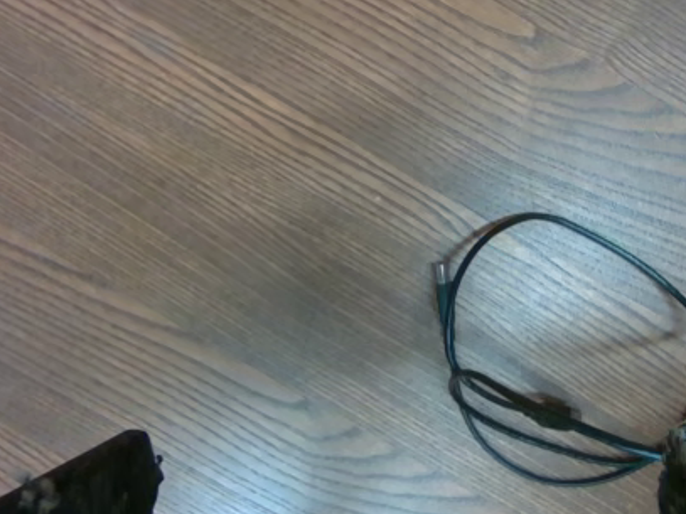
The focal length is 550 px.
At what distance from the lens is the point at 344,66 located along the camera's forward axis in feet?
1.179

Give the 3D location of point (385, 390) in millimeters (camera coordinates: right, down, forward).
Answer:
(29, 89, 362)

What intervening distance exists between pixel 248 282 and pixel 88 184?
0.406 ft

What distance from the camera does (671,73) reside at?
32.9cm

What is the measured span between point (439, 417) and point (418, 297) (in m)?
0.081

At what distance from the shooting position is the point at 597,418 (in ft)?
1.124

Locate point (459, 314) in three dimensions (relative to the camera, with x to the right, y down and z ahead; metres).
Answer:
(0.077, 0.038, 0.353)

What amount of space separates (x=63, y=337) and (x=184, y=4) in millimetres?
235

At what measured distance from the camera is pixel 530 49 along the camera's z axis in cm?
34.2

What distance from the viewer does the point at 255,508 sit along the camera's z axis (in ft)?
1.239

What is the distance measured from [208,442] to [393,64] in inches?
10.99

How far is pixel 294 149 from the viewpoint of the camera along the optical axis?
1.200 feet

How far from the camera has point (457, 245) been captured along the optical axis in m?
0.352

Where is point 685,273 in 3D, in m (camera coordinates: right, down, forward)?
(0.224, 0.011, 0.331)

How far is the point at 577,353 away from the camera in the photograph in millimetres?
343

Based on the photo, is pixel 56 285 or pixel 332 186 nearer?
pixel 332 186

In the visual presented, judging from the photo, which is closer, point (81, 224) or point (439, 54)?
point (439, 54)

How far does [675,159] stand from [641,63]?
0.066 meters

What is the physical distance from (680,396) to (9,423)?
0.453m

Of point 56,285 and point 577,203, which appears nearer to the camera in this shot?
point 577,203

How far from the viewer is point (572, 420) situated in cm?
34.0
